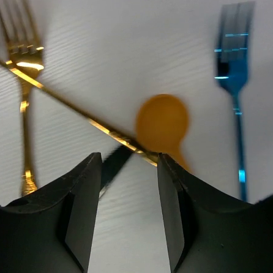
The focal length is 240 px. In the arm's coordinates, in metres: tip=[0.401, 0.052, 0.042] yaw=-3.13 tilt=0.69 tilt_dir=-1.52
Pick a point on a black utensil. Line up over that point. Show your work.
Black utensil: at (115, 163)
Going straight down, the gripper lands at: (130, 144)
Offset right in the image ≈ -0.012 m
Offset up in the image ≈ -0.015 m
Image right, in the arm's axes = (cos(yaw), sin(yaw)) = (cos(-3.13), sin(-3.13)) = (-1.000, -0.012)
Image up, in the arm's axes = (-sin(yaw), cos(yaw)) = (0.012, -1.000)
Move = offset right × image right + offset up × image up = -0.012 × (-1.000, -0.012) + (-0.015) × (0.012, -1.000) = (0.012, 0.015) m
Goal = tip + move = (0.401, 0.052) + (0.012, 0.015) = (0.413, 0.067) m
Length of the move = √(0.012² + 0.015²) = 0.019 m
Lined up before the move (within 0.02 m)? 0.019 < 0.02, so yes
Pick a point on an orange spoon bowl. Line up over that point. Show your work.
Orange spoon bowl: at (162, 122)
Going straight down, the gripper lands at: (130, 144)
Offset right in the image ≈ 0.023 m
Offset up in the image ≈ 0.019 m
Image right, in the arm's axes = (cos(yaw), sin(yaw)) = (cos(-3.13), sin(-3.13)) = (-1.000, -0.012)
Image up, in the arm's axes = (-sin(yaw), cos(yaw)) = (0.012, -1.000)
Move = offset right × image right + offset up × image up = 0.023 × (-1.000, -0.012) + 0.019 × (0.012, -1.000) = (-0.023, -0.019) m
Goal = tip + move = (0.401, 0.052) + (-0.023, -0.019) = (0.378, 0.033) m
Length of the move = √((-0.023)² + (-0.019)²) = 0.030 m
Lined up before the move (within 0.02 m)? 0.030 ≥ 0.02, so no
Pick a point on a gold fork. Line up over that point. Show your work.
Gold fork: at (20, 58)
Going straight down, the gripper lands at: (130, 144)
Offset right in the image ≈ -0.080 m
Offset up in the image ≈ 0.066 m
Image right, in the arm's axes = (cos(yaw), sin(yaw)) = (cos(-3.13), sin(-3.13)) = (-1.000, -0.012)
Image up, in the arm's axes = (-sin(yaw), cos(yaw)) = (0.012, -1.000)
Move = offset right × image right + offset up × image up = -0.080 × (-1.000, -0.012) + 0.066 × (0.012, -1.000) = (0.081, -0.065) m
Goal = tip + move = (0.401, 0.052) + (0.081, -0.065) = (0.482, -0.013) m
Length of the move = √(0.081² + (-0.065)²) = 0.104 m
Lined up before the move (within 0.02 m)? 0.104 ≥ 0.02, so no
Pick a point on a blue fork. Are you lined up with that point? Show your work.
Blue fork: at (235, 71)
Going straight down, the gripper lands at: (130, 144)
Offset right in the image ≈ 0.076 m
Offset up in the image ≈ 0.054 m
Image right, in the arm's axes = (cos(yaw), sin(yaw)) = (cos(-3.13), sin(-3.13)) = (-1.000, -0.012)
Image up, in the arm's axes = (-sin(yaw), cos(yaw)) = (0.012, -1.000)
Move = offset right × image right + offset up × image up = 0.076 × (-1.000, -0.012) + 0.054 × (0.012, -1.000) = (-0.075, -0.055) m
Goal = tip + move = (0.401, 0.052) + (-0.075, -0.055) = (0.326, -0.003) m
Length of the move = √((-0.075)² + (-0.055)²) = 0.093 m
Lined up (within 0.02 m)? 0.093 ≥ 0.02, so no
